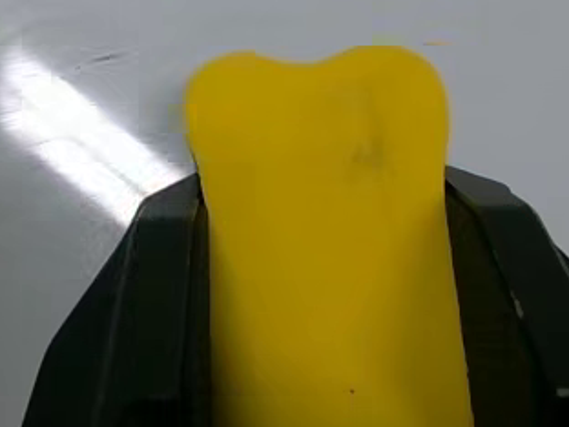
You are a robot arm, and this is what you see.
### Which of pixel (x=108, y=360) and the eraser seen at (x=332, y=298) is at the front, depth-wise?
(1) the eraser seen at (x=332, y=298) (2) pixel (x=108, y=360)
(2) pixel (x=108, y=360)

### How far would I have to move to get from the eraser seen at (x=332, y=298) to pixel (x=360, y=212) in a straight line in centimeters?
1.1 cm.

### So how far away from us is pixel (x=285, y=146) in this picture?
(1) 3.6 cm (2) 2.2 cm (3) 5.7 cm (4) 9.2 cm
(4) 9.2 cm

